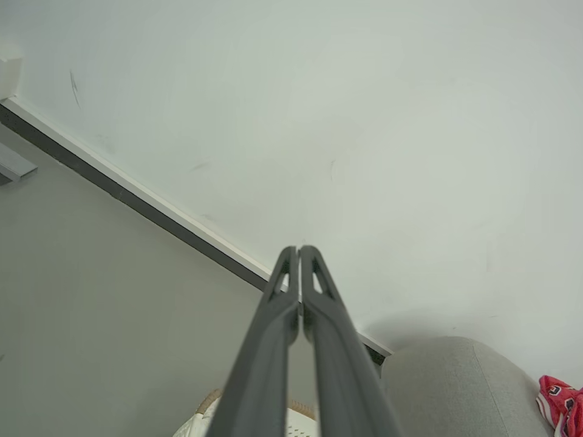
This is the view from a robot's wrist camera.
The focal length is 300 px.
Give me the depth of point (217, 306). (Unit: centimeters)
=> I'd say 66.2 centimeters.
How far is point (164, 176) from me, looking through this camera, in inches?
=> Roughly 25.2 inches from the viewpoint.
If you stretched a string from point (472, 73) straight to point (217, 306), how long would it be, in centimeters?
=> 65.9 centimeters
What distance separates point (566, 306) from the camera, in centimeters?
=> Depth: 69.8 centimeters.
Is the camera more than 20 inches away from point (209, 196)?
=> Yes
